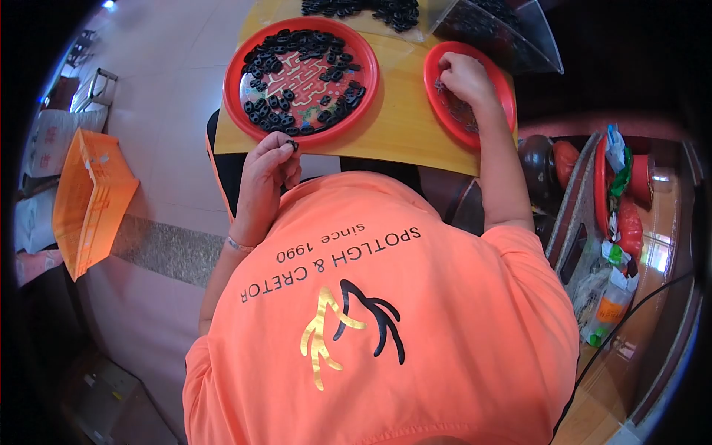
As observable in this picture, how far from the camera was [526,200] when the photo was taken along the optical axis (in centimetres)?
28.5

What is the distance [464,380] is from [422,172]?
880 millimetres

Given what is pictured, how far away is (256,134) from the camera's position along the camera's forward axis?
28.4 cm

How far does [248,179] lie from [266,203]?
3.8 centimetres

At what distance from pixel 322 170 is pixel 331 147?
34.4cm

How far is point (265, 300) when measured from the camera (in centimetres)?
17.3

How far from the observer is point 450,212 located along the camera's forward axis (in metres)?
0.99

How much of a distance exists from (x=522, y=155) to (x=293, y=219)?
3.027 ft

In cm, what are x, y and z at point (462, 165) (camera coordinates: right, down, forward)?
(18.7, -13.3, 38.2)

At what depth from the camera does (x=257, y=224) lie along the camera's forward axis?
0.26 metres

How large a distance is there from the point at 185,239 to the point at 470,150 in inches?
43.08

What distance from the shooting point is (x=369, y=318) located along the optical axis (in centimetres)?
15.7

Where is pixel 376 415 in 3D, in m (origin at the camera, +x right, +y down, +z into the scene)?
(0.009, 0.119, 0.116)

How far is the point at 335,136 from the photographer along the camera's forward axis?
32.9 cm

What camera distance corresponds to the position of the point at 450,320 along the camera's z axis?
0.15 metres

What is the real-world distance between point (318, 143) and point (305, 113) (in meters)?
0.06

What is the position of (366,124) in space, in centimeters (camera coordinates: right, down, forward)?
(0.6, -18.1, 33.5)

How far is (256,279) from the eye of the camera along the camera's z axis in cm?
18.4
